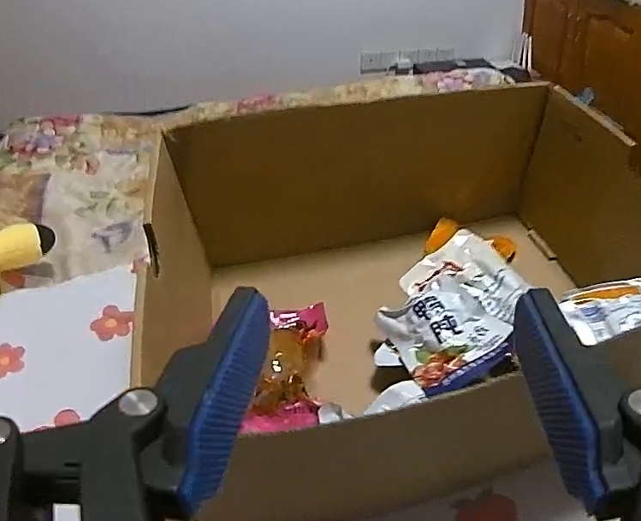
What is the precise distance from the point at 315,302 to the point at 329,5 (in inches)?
72.16

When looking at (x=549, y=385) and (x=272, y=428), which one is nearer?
(x=549, y=385)

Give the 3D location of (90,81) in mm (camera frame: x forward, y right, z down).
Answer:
(1892, -950, -670)

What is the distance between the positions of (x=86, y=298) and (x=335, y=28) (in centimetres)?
186.0

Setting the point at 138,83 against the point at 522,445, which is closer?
the point at 522,445

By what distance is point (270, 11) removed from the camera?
187.5 centimetres

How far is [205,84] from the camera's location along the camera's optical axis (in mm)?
2011

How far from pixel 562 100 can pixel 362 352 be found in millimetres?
242

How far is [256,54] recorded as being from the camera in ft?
6.485

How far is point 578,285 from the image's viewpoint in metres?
0.374

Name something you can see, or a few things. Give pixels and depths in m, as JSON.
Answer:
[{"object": "open cardboard box", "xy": [346, 160], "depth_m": 0.382}]

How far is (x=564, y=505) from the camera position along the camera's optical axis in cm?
25.1

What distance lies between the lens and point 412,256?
419 mm

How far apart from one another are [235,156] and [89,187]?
797 mm

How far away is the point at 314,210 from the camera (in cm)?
40.4

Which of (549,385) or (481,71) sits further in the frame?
(481,71)

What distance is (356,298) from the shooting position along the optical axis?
15.23 inches

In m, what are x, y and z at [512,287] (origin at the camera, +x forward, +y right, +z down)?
(0.338, 0.127, 0.020)
